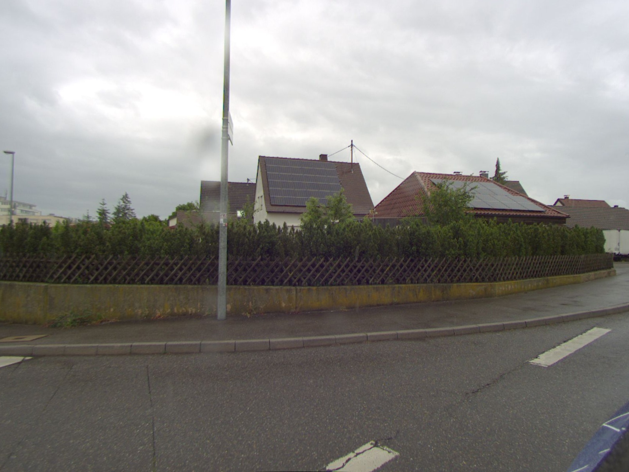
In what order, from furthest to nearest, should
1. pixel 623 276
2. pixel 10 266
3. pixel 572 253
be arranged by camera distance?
pixel 623 276, pixel 572 253, pixel 10 266

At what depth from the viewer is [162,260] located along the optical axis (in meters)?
7.77

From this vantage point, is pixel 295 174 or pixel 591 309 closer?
pixel 591 309

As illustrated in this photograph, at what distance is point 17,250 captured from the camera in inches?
324

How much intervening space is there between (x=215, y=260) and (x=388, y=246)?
3825mm

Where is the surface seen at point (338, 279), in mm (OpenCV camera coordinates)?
(498, 869, 8184)

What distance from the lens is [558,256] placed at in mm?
12005

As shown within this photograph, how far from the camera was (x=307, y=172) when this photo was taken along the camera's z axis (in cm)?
3338

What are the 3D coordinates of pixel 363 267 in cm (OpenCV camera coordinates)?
(103, 63, 833)

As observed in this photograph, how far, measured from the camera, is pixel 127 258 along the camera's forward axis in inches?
306

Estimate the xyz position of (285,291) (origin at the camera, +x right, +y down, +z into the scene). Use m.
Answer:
(-0.58, 1.05, 7.74)

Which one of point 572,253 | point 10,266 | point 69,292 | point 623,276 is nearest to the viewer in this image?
point 69,292

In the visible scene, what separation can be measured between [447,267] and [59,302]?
27.6 ft

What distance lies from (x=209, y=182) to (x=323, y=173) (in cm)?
2408

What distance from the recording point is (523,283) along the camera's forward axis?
10180 mm

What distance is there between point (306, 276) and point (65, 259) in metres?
4.89

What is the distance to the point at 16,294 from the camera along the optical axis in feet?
25.6

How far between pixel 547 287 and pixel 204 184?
47.0 meters

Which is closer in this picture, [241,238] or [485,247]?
[241,238]

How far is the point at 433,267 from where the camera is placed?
9099 millimetres

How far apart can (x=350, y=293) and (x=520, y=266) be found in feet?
17.0

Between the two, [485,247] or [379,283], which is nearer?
[379,283]

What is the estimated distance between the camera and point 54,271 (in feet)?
25.4
